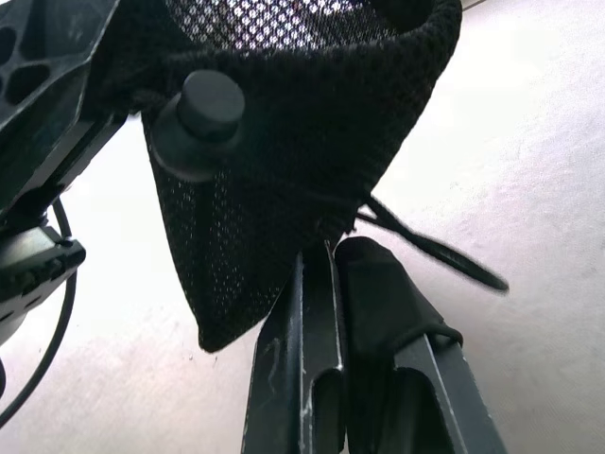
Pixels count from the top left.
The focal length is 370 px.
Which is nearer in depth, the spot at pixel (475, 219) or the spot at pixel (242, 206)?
spot at pixel (242, 206)
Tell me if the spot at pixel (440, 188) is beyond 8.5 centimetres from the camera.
Yep.
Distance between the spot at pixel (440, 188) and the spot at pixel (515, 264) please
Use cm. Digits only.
5.5
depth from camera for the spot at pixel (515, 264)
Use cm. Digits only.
15.1
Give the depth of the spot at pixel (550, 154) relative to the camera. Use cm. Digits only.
16.5
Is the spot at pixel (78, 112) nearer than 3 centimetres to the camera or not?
Nope.
